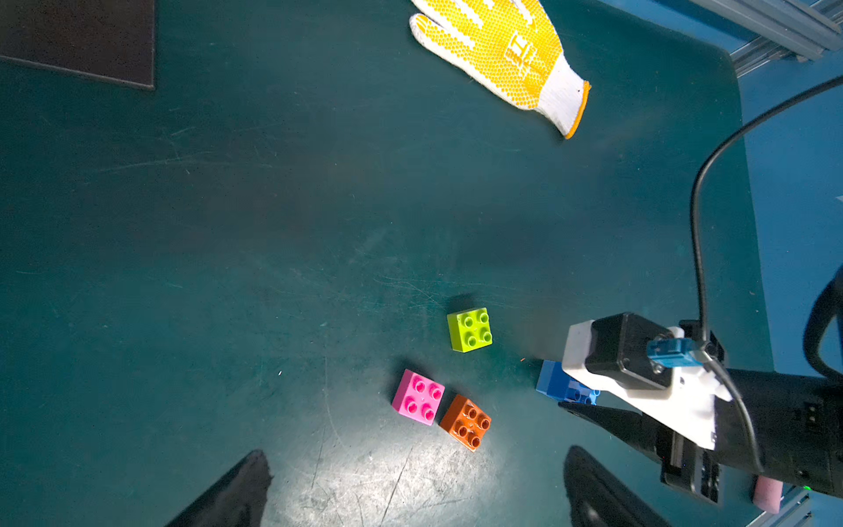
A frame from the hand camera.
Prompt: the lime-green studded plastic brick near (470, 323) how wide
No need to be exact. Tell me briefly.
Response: The estimated width of the lime-green studded plastic brick near (470, 323) is 4 cm.

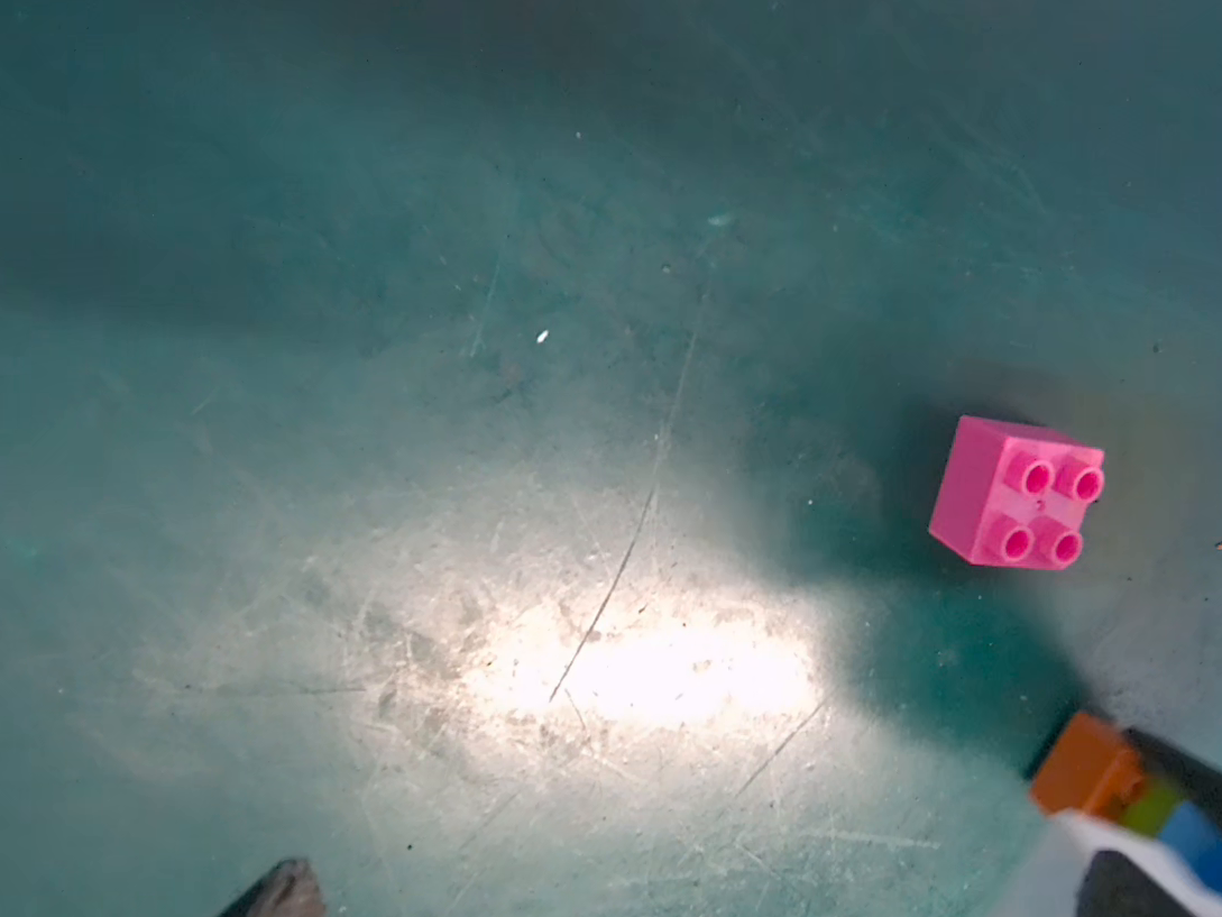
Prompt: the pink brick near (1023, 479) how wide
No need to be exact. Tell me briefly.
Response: The estimated width of the pink brick near (1023, 479) is 4 cm.

